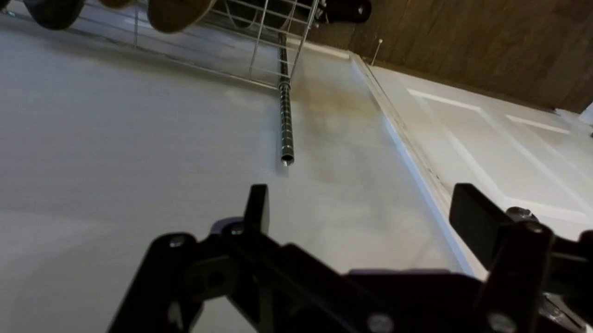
> Tell which is farther away: the surface at <511, 317> or the surface at <500, 220>. Answer in a sentence.
The farther one is the surface at <500, 220>.
> what's the real distance the surface at <500, 220> to the surface at <511, 317>
Answer in a sentence.
That's roughly 2.5 inches.
> distance camera the surface at <321, 77>
Tell me briefly.
Maybe 40.7 inches.
> How far into the scene is the surface at <478, 74>, counting from the camera? Answer in a sentence.
The camera is 57.1 inches from the surface at <478, 74>.
> What depth does the camera see the surface at <9, 138> at? Tell me briefly.
About 17.8 inches.
> Farther one, the surface at <167, 122> or the surface at <480, 52>? Answer in a sentence.
It would be the surface at <480, 52>.
> Any idea how far the surface at <321, 77> is from the surface at <480, 52>? Answer in a sentence.
It comes to 31.4 inches.
> dist the surface at <9, 138> to the surface at <478, 74>? Tell me briefly.
Roughly 61.7 inches in a straight line.
